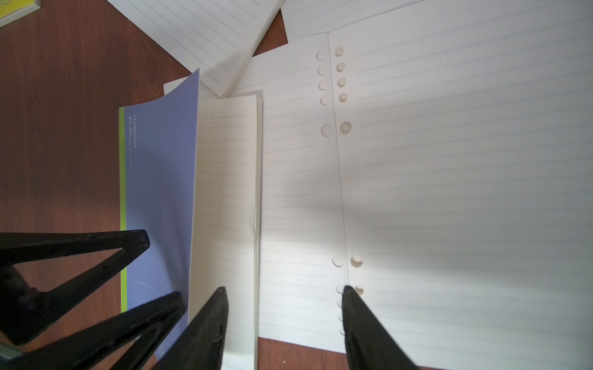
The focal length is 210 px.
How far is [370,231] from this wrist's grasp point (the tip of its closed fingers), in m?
0.07

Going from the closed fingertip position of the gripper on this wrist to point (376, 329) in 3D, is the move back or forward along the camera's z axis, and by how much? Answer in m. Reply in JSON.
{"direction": "back", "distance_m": 0.026}

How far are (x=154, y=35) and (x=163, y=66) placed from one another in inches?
1.07

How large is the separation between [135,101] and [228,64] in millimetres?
100

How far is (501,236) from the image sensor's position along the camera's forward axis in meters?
0.12

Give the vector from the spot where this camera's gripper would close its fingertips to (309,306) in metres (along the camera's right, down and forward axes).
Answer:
(0.013, 0.033, 0.056)

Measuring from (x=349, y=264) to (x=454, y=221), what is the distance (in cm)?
6.8

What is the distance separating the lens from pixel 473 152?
0.12 meters

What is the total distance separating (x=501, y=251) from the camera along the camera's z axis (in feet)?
0.39

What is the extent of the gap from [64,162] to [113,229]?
9.3cm

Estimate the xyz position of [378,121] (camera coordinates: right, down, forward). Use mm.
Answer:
(57, -38, 134)

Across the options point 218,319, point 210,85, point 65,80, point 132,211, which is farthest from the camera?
point 65,80

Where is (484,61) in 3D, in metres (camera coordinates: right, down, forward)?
(0.111, -0.065, 0.118)

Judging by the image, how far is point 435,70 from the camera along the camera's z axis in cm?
12.4

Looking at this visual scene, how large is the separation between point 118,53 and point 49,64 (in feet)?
0.33

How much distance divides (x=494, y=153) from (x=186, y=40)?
228 mm

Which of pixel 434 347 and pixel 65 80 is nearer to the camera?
pixel 434 347

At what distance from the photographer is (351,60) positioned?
0.448 feet

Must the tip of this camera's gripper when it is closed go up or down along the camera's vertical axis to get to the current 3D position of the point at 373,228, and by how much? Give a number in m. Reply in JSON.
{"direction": "up", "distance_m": 0.023}

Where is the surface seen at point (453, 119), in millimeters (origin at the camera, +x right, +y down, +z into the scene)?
(97, -36, 123)

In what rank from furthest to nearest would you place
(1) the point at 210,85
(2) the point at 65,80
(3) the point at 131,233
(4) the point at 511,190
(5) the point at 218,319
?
(2) the point at 65,80, (1) the point at 210,85, (3) the point at 131,233, (4) the point at 511,190, (5) the point at 218,319

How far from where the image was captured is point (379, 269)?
138 mm

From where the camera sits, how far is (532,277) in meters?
0.12

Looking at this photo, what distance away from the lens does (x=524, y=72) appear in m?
0.11

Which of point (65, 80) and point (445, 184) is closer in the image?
point (445, 184)

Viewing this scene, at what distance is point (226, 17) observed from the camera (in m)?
0.16

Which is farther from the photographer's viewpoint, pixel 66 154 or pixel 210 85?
pixel 66 154
